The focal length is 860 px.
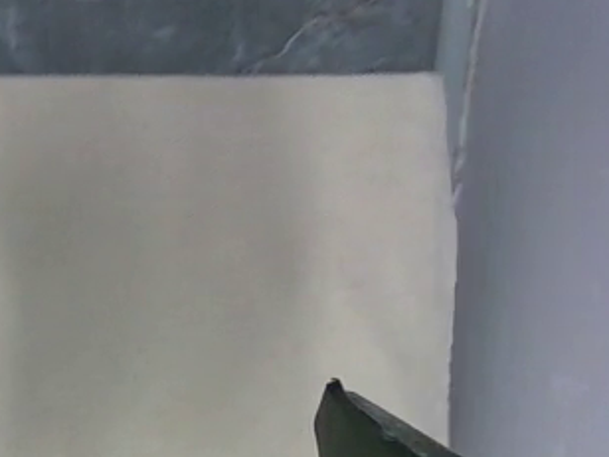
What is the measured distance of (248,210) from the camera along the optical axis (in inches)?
6.74

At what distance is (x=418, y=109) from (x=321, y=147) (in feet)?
0.08

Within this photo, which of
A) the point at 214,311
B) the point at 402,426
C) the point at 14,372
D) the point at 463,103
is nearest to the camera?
the point at 402,426

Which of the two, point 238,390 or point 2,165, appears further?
point 238,390

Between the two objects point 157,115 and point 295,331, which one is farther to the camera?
point 295,331

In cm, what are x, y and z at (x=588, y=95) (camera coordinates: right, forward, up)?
(5.9, 20.7, 2.8)

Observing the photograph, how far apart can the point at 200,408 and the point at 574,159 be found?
0.10 metres

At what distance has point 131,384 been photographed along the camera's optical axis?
16.3 cm

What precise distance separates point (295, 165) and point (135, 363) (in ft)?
0.17

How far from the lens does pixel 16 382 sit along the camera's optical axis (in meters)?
0.15

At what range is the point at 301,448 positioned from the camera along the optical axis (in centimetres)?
18.6

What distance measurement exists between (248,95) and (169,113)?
1.7 centimetres

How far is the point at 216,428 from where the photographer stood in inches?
6.88

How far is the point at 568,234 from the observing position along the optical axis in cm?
21.1

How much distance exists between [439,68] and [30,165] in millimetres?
89

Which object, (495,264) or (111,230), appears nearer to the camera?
(111,230)

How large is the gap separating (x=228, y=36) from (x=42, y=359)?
0.228 ft

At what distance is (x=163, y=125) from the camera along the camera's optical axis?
0.523 ft

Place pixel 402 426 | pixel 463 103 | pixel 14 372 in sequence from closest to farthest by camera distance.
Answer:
pixel 402 426 < pixel 14 372 < pixel 463 103

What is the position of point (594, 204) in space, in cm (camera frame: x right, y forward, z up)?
(6.1, 20.7, 0.4)

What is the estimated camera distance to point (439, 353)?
0.20 meters

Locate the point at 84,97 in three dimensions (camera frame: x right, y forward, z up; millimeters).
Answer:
(-39, 151, 23)

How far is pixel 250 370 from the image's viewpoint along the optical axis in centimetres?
17.7
